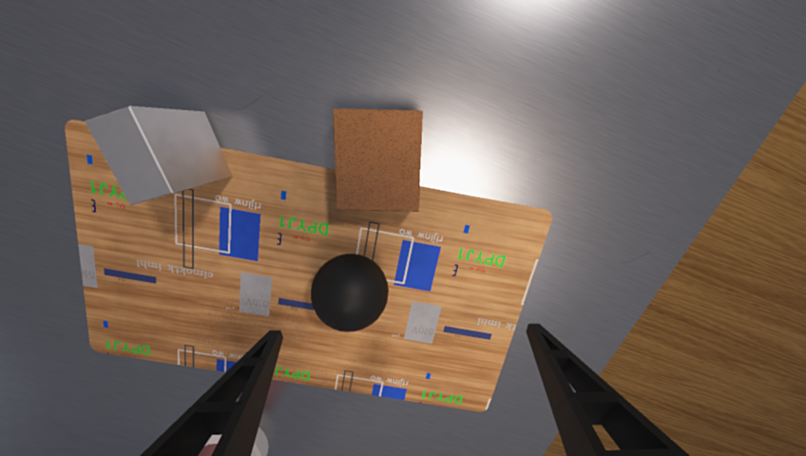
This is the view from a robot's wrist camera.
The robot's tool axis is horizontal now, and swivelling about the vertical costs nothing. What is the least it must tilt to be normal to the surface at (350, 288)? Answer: 55 deg
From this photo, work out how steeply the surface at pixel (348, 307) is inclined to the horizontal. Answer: 10 deg
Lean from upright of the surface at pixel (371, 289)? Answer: 40 deg
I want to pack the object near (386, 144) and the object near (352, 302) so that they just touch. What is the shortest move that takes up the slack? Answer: 4.1cm
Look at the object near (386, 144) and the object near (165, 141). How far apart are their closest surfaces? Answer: 9.8cm
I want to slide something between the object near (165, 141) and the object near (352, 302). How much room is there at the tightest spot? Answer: 10.9cm
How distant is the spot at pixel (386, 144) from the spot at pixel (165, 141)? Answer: 14.9cm
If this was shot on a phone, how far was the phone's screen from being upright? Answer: 73 deg
